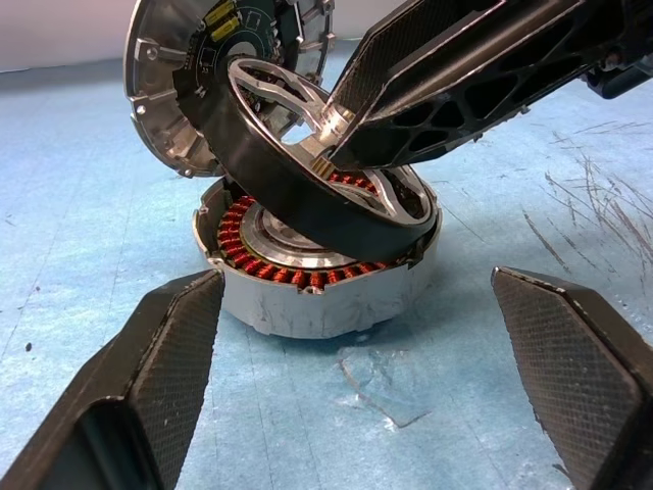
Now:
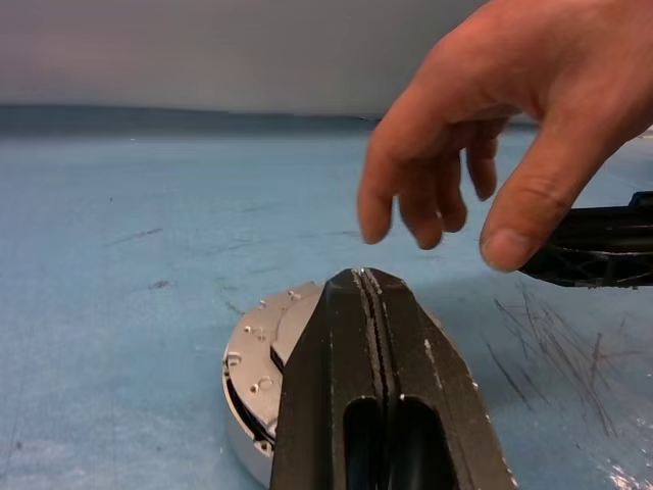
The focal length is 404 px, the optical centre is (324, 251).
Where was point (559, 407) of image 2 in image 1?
[608, 270]
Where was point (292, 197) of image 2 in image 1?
hidden
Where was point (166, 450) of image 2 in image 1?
hidden
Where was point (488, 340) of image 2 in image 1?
[527, 210]
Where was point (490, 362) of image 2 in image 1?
[524, 229]
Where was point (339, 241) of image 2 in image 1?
hidden
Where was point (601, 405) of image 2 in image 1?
out of view
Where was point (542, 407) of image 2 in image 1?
[584, 269]
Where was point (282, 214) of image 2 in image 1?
hidden
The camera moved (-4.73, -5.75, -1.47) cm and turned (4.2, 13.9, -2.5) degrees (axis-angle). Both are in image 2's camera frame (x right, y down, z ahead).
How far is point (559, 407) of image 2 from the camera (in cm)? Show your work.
Match in image 1: (608, 270)
Lens distortion: small
Corrected for the turn = (608, 270) rotated by (-4.2, -13.9, 2.5) degrees = (481, 305)
Shift in y = 305 - 407 = -102 px
Pixels from centre = 305 - 251 = 54 px
Depth = (focal length * move down - pixels from centre * move ahead) / shift = (404 * (-5.75) - 54 * (-1.47)) / (-102) = (-2323 - (-79.38)) / (-102) = -2243.62 / (-102) = 22.0 cm
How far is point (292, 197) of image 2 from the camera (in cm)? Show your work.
Match in image 1: hidden, so can't triangulate
Depth by eye ≈ 38.5 cm
